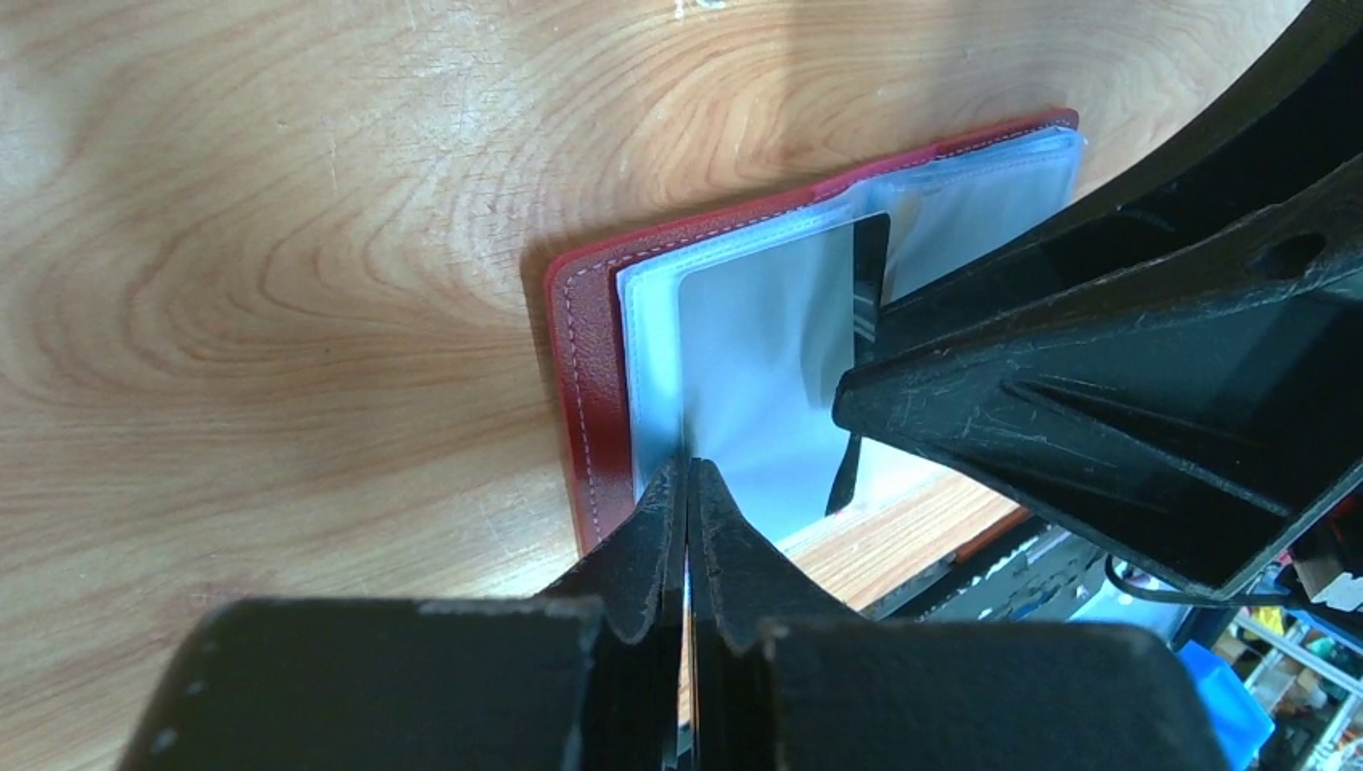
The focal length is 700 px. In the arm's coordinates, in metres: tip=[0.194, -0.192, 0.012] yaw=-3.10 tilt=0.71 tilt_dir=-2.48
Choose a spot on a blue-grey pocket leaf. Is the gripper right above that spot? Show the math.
Blue-grey pocket leaf: at (756, 354)
Where the gripper would land: (663, 453)
Gap right in the image ≈ 0.018 m
Gap up in the image ≈ 0.023 m
Image right, in the arm's axes = (cos(yaw), sin(yaw)) = (cos(-3.10), sin(-3.10)) = (-0.999, -0.042)
Image up, in the arm's axes = (-sin(yaw), cos(yaw)) = (0.042, -0.999)
Move = gap right × image right + gap up × image up = 0.018 × (-0.999, -0.042) + 0.023 × (0.042, -0.999) = (-0.017, -0.024) m
New position = tip + move = (0.194, -0.192) + (-0.017, -0.024) = (0.177, -0.216) m
Length of the move = √((-0.017)² + (-0.024)²) = 0.029 m
Lined up (within 0.02 m)? 0.029 ≥ 0.02, so no
